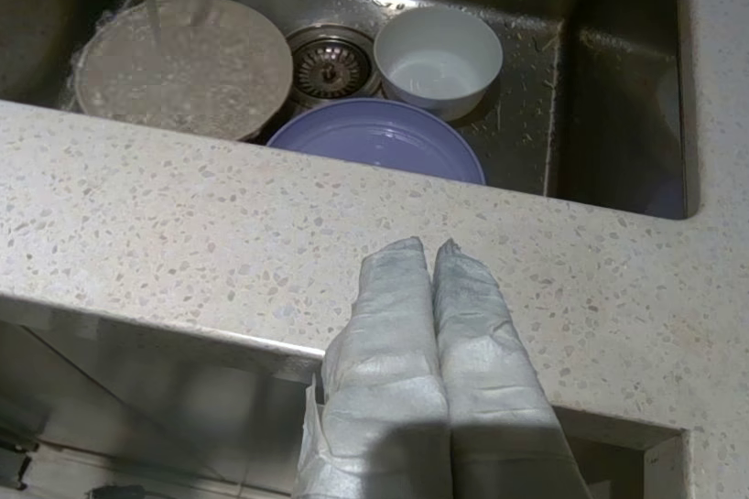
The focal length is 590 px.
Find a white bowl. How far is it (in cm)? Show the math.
Location: (437, 47)
Opposite edges: (379, 34), (492, 81)
Size in the image = √((492 - 379)² + (81 - 34)²) = 122 px
True size ≈ 12.1 cm
Distance = focal length × true size / size in the image = 590 × 12.1 / 122 = 58.5 cm
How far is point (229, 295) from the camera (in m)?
0.244
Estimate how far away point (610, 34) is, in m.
0.462
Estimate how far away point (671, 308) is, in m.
0.246
